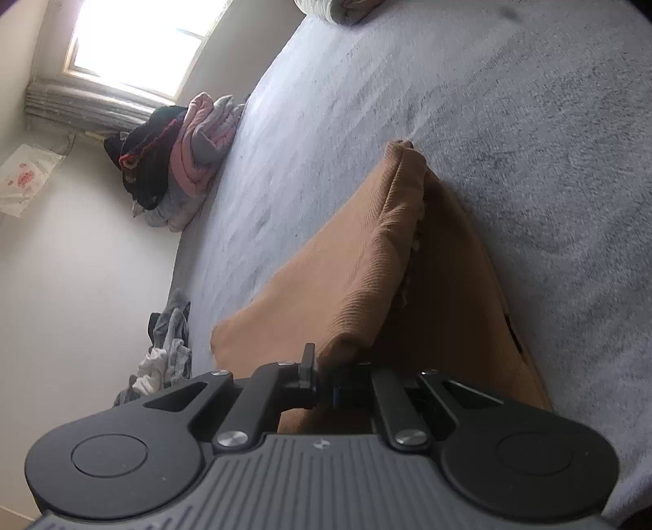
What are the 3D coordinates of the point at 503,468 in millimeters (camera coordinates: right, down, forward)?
(35, 37, 42)

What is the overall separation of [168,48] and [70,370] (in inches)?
102.44

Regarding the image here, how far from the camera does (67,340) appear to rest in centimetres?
137.0

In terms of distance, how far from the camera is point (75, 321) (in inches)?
57.71

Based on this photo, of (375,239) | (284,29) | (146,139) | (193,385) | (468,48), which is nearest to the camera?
(193,385)

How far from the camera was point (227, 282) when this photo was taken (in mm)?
621

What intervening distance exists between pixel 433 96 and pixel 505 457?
31.1 cm

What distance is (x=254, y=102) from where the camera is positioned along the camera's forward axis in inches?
46.67

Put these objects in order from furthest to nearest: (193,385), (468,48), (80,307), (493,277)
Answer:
(80,307) > (468,48) > (493,277) > (193,385)

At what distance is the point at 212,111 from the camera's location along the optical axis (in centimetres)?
124.6

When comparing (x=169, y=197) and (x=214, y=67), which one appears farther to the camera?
(x=214, y=67)

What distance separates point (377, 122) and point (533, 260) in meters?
0.26

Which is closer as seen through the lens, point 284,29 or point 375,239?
point 375,239

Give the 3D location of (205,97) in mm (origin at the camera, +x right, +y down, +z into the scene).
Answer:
(-577, -890, 1243)

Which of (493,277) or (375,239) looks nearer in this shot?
(375,239)

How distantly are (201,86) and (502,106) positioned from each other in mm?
2663

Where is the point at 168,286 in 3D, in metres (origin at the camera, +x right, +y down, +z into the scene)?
(-1.136, 0.080, 2.042)

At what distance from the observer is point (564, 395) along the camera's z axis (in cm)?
11.0

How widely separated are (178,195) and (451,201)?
1324 millimetres

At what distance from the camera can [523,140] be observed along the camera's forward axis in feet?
0.53

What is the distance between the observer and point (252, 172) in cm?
73.5

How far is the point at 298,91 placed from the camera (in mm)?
661

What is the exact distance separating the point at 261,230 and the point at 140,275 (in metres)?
1.86
